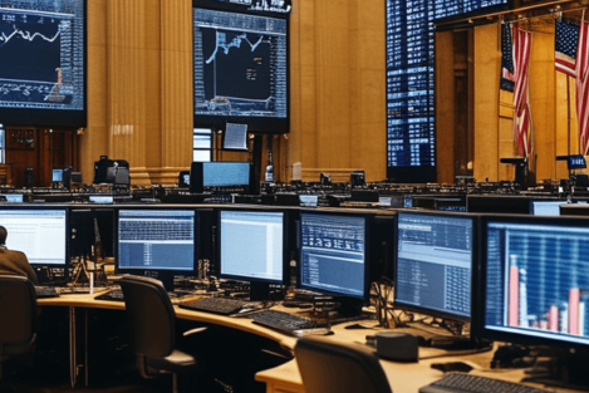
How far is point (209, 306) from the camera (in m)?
4.80
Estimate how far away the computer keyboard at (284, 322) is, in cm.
420.7
